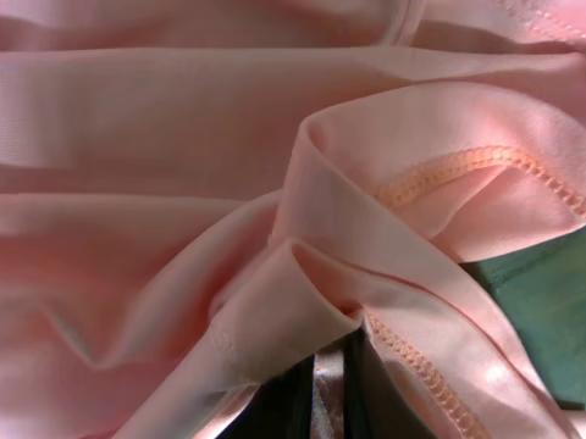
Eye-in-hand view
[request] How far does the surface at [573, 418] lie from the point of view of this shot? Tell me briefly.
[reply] Depth: 102 mm.
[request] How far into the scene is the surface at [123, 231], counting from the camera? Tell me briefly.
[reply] Looks like 94 mm.
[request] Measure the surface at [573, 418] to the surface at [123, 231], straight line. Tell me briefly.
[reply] Just about 127 mm.
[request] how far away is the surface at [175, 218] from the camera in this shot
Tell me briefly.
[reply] It's roughly 92 mm from the lens.
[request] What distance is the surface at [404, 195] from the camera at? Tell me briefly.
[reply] Estimated at 85 mm.
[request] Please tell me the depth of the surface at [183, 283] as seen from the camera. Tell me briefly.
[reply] Roughly 94 mm.
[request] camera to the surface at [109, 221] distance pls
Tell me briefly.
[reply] It's 93 mm away.
